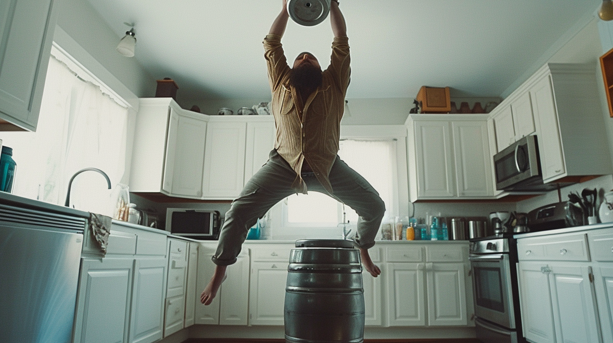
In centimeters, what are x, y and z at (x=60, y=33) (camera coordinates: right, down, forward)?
(-177, -99, 294)

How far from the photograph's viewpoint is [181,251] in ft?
12.0

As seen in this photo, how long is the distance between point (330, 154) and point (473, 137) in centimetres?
331

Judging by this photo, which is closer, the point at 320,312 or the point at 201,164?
the point at 320,312

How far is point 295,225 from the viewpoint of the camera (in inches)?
188

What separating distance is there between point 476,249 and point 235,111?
10.6ft

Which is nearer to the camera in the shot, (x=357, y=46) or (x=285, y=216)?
(x=357, y=46)

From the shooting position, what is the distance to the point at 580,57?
11.4ft

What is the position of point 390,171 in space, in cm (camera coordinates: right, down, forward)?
(101, 0, 487)

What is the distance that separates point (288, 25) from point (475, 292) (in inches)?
120

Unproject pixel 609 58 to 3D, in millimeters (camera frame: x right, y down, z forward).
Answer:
(2170, -813, 2864)

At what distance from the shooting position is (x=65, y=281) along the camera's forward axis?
2.02 meters

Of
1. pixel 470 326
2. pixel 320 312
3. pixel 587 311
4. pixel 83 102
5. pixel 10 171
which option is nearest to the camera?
pixel 320 312

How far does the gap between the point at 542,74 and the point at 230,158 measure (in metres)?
3.19

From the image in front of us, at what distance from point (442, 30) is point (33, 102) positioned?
10.5ft

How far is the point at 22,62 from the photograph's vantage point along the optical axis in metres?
2.06

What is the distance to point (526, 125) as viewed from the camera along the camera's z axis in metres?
3.73

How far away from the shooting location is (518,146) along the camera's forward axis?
3.74 meters

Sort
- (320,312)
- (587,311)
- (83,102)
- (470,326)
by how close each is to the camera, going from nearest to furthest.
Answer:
(320,312) < (587,311) < (83,102) < (470,326)

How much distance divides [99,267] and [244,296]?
1.81 m

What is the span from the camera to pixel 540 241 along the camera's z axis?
295 cm

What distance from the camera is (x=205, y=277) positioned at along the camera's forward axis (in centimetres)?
399

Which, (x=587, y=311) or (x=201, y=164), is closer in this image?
(x=587, y=311)
